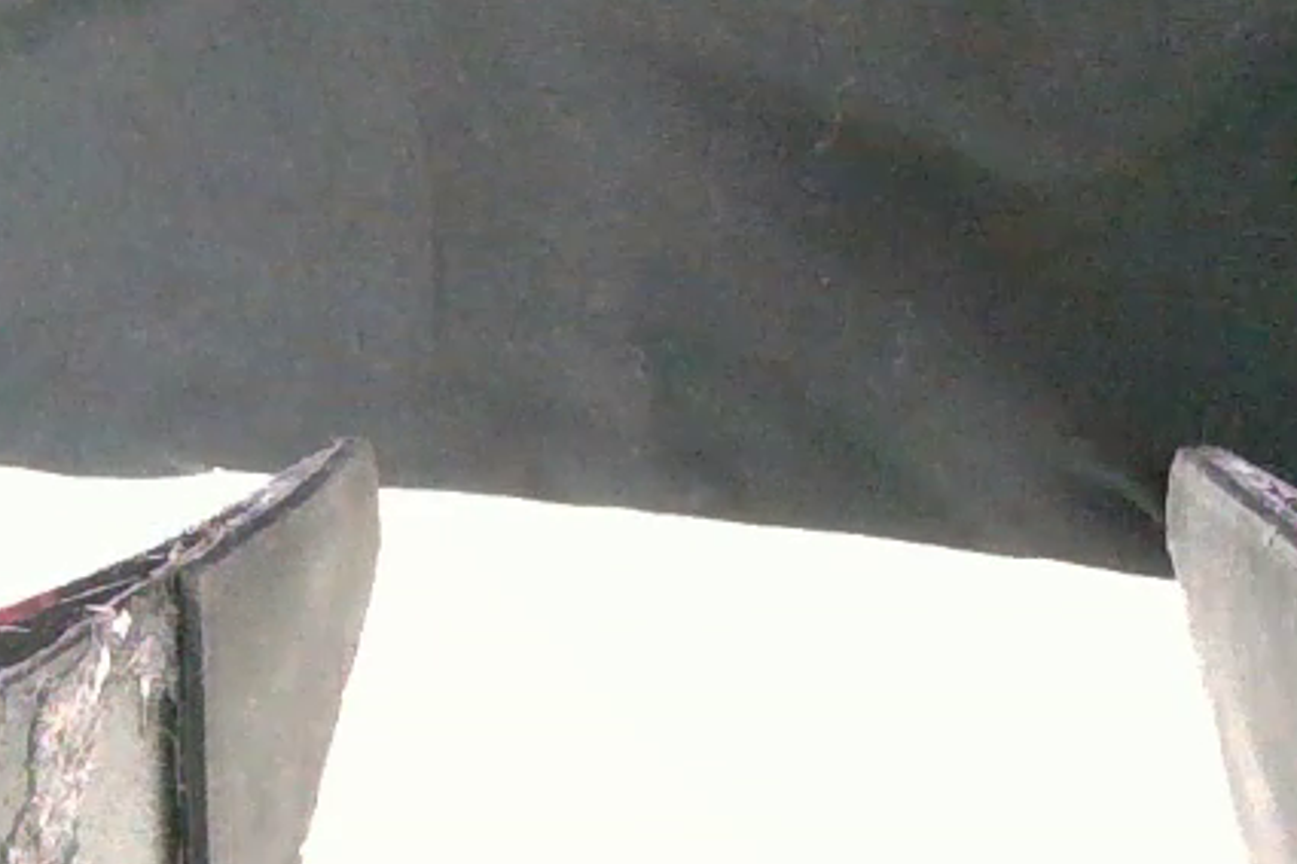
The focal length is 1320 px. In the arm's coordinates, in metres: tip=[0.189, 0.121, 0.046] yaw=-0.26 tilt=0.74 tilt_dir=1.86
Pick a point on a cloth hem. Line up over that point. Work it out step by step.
Cloth hem: pixel (794, 248)
Where the gripper would land: (877, 386)
Offset right in the image ~ -0.013 m
Offset up in the image ~ 0.017 m
Image right, in the arm's axes = (cos(yaw), sin(yaw)) = (cos(-0.26), sin(-0.26)) = (0.966, -0.257)
Image up, in the arm's axes = (-sin(yaw), cos(yaw)) = (0.257, 0.966)
Move = offset right * image right + offset up * image up = -0.013 * (0.966, -0.257) + 0.017 * (0.257, 0.966) = (-0.008, 0.020) m
Target = tip + move = (0.189, 0.121) + (-0.008, 0.020) = (0.181, 0.141) m
Distance to move = sqrt((-0.008)**2 + 0.020**2) = 0.022 m
Lined up before moving (within 0.02 m)? 0.022 >= 0.02, so no
